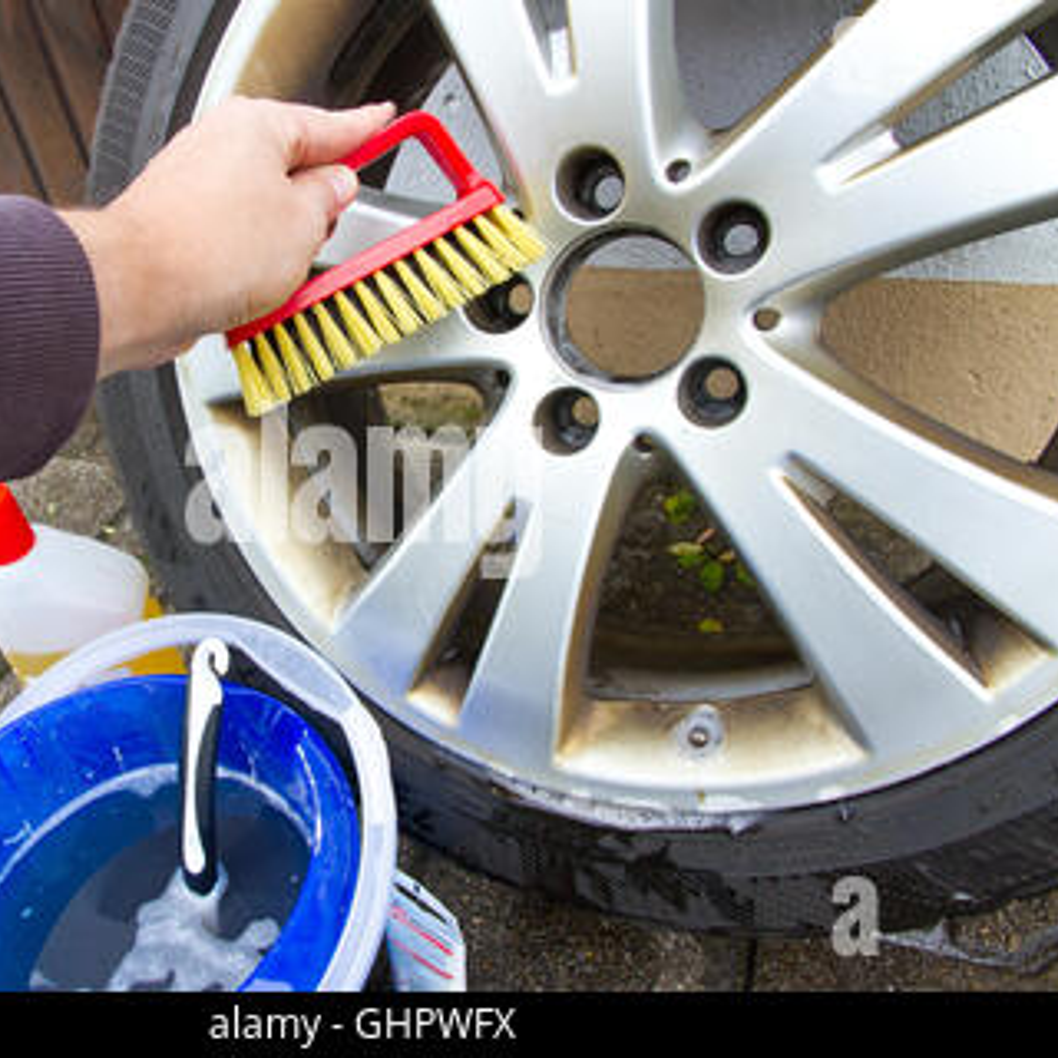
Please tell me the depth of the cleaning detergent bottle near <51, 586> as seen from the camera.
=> Approx. 75.3 cm.
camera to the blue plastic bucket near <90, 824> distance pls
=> Approx. 66.0 cm.
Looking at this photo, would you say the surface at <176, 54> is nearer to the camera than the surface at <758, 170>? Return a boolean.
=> False
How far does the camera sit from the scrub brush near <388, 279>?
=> Approx. 64.3 cm.
